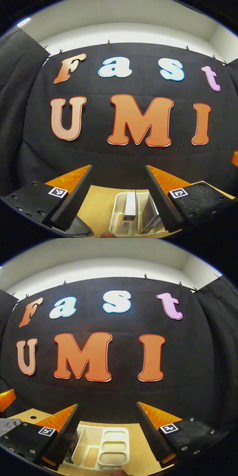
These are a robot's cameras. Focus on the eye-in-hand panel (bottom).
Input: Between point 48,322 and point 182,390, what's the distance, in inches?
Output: My estimate is 41.7 in.
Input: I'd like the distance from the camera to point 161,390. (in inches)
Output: Somewhere near 22.9 in.
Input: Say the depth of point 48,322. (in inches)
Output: Maybe 22.7 in.
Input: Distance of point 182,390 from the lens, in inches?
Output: I'd estimate 23.2 in.
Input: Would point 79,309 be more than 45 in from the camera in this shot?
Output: no
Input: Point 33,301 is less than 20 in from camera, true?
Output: no
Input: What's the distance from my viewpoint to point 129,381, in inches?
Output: The depth is 22.5 in.
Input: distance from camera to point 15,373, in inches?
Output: Its depth is about 21.6 in.
